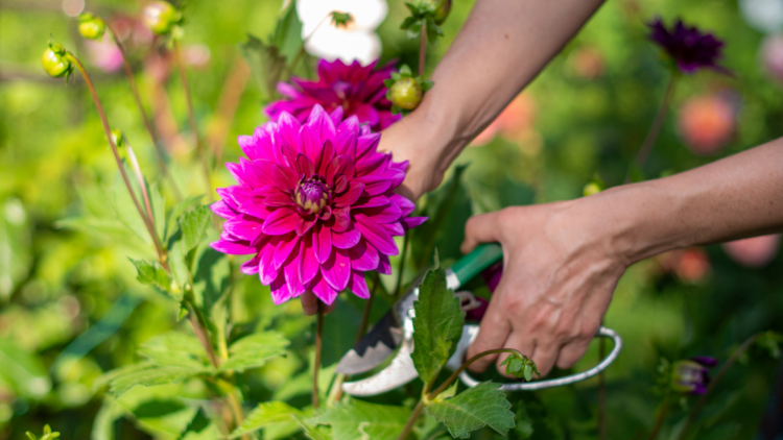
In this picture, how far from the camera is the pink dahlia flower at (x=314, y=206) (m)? It's roughly 0.392 m from the lens.
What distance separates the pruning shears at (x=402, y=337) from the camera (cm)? The camera is 48.6 cm from the pruning shears at (x=402, y=337).
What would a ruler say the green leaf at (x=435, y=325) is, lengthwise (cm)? Best guess, 7.5 cm.
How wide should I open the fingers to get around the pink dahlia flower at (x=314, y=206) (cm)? About 13.0 cm.
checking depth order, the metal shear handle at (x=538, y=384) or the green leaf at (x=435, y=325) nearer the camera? Should be the green leaf.
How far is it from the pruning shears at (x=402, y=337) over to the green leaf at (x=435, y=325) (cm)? Just about 8.0 cm.
